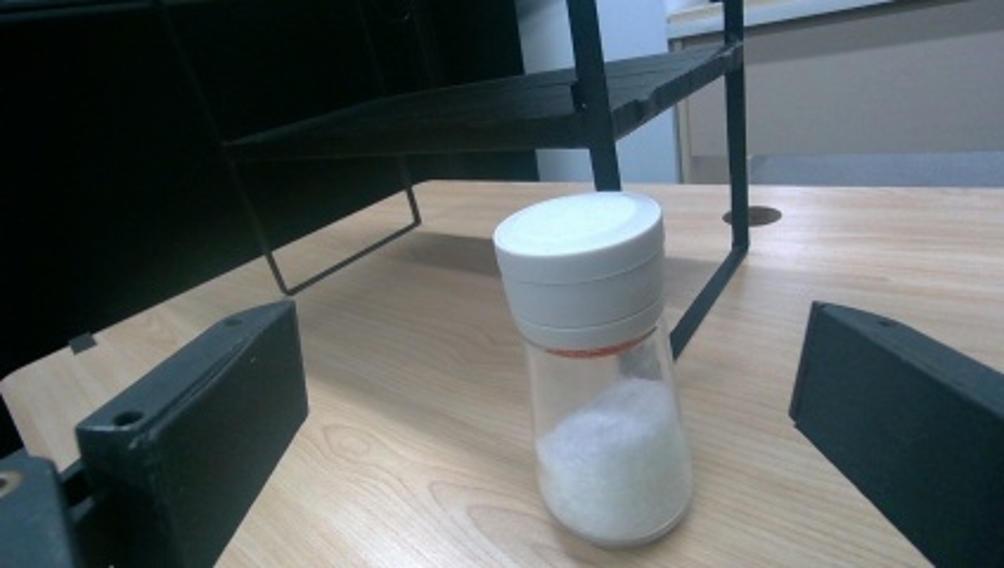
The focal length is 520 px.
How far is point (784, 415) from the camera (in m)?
0.259
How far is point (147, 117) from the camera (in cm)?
116.7
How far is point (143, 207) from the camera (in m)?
1.183
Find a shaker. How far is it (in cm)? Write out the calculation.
Position in the image: (600, 365)
Opposite edges: (530, 378), (671, 362)
Size in pixels = sqrt((671 - 530)^2 + (378 - 362)^2) = 142 px
Physical size: about 5.2 cm
Depth = focal length * physical size / size in pixels = 520 * 5.2 / 142 = 19.0 cm
